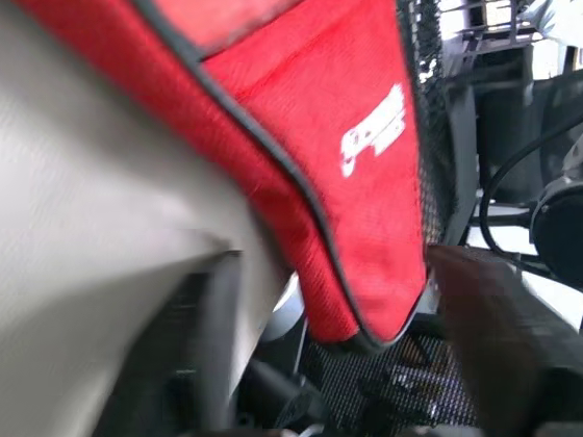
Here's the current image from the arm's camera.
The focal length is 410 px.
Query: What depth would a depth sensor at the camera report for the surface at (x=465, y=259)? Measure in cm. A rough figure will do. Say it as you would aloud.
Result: Nine centimetres
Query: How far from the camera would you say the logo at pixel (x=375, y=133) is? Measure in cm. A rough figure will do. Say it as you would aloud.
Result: Thirteen centimetres
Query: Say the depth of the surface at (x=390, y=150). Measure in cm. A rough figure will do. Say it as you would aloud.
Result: Fourteen centimetres
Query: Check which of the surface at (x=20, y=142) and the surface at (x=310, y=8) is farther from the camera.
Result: The surface at (x=310, y=8)
